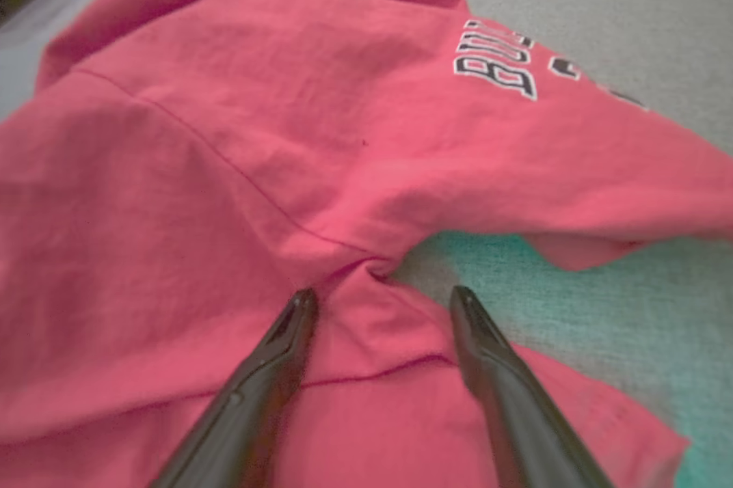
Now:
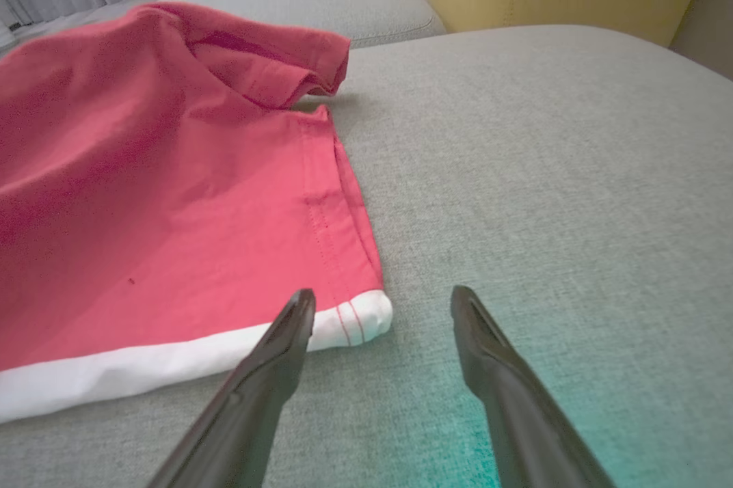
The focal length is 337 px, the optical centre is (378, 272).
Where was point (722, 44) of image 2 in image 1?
out of view
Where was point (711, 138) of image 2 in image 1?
out of view
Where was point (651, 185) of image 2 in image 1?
out of view
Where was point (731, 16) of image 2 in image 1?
out of view
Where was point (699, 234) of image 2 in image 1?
out of view
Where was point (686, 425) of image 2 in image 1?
out of view
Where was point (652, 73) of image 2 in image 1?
out of view
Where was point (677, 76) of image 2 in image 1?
out of view
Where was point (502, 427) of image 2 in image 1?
on the gripper
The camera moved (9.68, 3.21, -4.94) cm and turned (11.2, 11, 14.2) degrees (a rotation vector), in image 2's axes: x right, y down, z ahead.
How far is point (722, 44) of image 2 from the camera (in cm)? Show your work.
In image 1: out of view, so can't triangulate
Estimated depth ~ 43.0 cm
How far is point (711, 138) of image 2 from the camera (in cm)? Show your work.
In image 1: out of view, so can't triangulate
Estimated depth ~ 18.3 cm
